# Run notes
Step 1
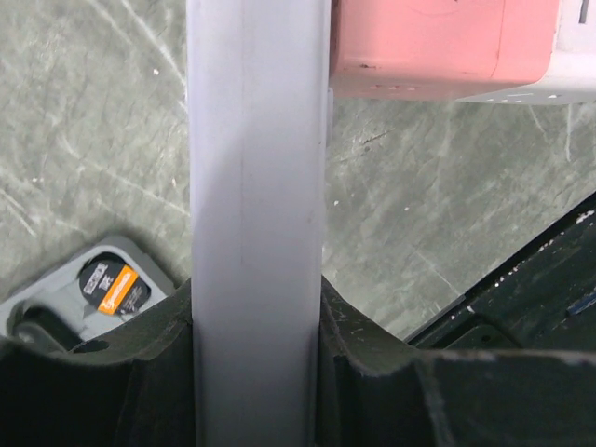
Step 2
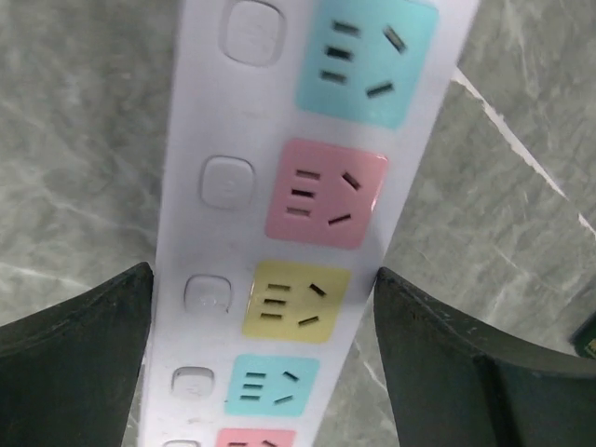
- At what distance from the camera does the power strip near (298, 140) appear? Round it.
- About 0.12 m
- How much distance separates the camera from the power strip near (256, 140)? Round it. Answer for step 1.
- About 0.09 m
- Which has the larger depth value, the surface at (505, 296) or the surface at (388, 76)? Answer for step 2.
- The surface at (505, 296)
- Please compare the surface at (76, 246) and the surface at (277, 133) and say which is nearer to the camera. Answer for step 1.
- The surface at (277, 133)
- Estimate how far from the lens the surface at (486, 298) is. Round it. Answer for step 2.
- About 0.20 m
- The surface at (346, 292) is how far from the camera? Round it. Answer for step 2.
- About 0.14 m
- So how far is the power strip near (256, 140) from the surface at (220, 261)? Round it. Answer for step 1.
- About 0.03 m
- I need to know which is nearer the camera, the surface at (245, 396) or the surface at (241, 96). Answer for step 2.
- The surface at (241, 96)
